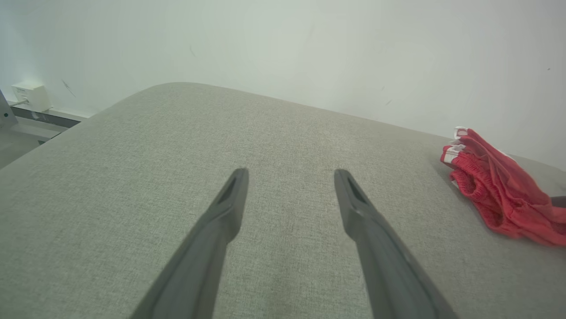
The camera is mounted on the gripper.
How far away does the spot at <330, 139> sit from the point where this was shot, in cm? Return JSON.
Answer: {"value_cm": 33.5}
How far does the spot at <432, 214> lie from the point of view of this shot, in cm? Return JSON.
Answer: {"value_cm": 24.7}
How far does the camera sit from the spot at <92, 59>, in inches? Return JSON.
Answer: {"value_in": 25.2}
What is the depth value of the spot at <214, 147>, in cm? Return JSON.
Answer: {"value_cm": 27.6}
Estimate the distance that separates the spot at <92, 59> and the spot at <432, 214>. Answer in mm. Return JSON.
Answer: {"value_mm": 966}
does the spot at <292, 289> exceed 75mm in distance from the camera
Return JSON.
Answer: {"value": true}
